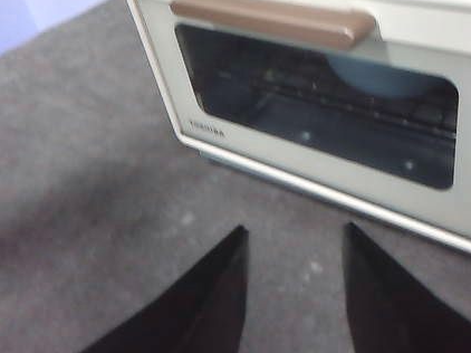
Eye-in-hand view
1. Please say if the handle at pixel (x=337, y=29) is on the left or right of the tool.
My answer: right.
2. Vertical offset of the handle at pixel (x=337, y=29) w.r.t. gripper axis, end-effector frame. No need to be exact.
21 mm up in the wrist view.
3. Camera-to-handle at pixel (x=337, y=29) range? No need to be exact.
Roughly 264 mm.
